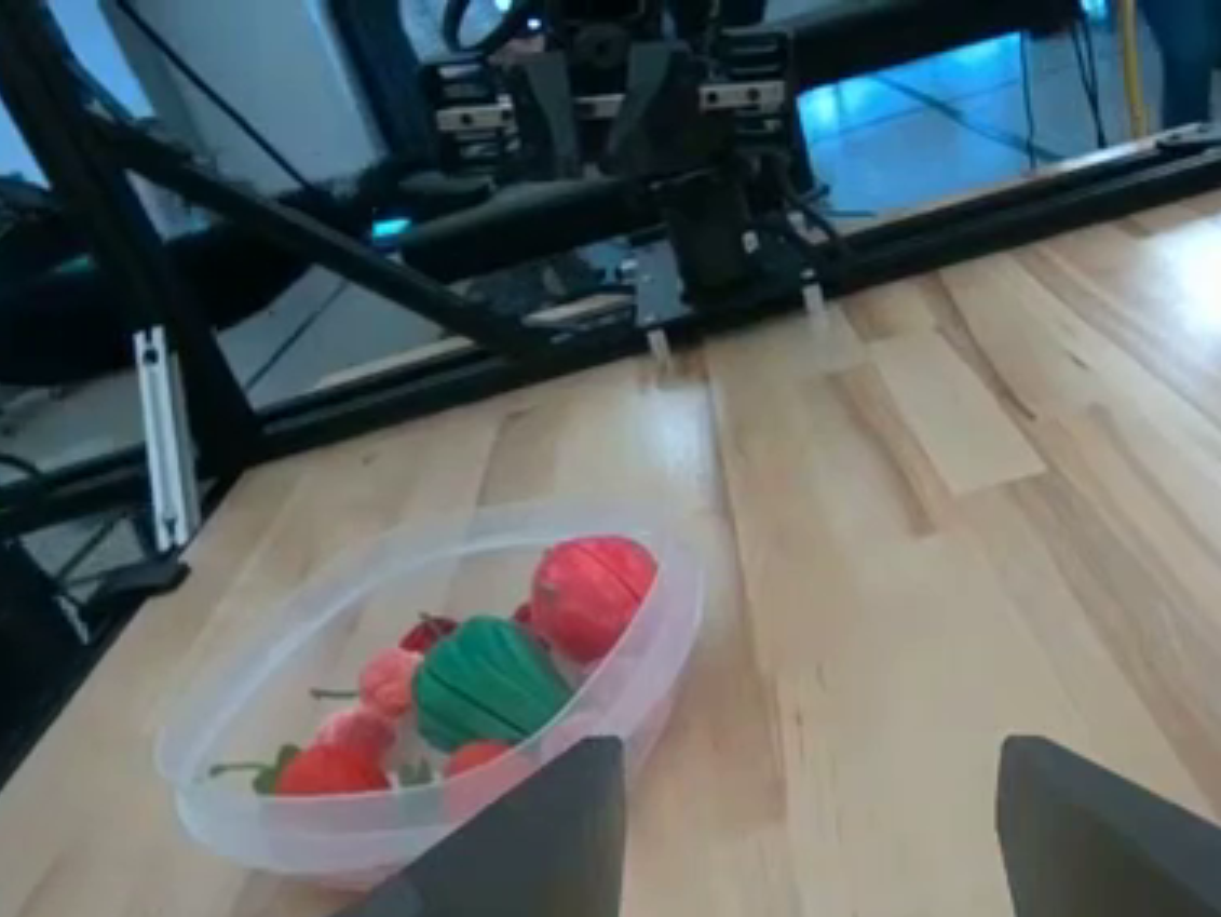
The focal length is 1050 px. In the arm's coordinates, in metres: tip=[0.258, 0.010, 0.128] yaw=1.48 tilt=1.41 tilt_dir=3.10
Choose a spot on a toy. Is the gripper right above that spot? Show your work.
Toy: pixel (594, 578)
Spot straight below the gripper: below the picture
Offset right in the picture ≈ -0.086 m
Offset up in the picture ≈ 0.227 m
Picture right, in the arm's axes = (cos(yaw), sin(yaw)) = (cos(1.48), sin(1.48)) = (0.091, 0.996)
Picture up, in the arm's axes = (-sin(yaw), cos(yaw)) = (-0.996, 0.091)
Move = offset right × picture right + offset up × picture up = -0.086 × (0.091, 0.996) + 0.227 × (-0.996, 0.091) = (-0.234, -0.065) m
New position = tip + move = (0.258, 0.010) + (-0.234, -0.065) = (0.024, -0.055) m
Length of the move = √((-0.234)² + (-0.065)²) = 0.243 m
Lined up (within 0.02 m)? 0.243 ≥ 0.02, so no
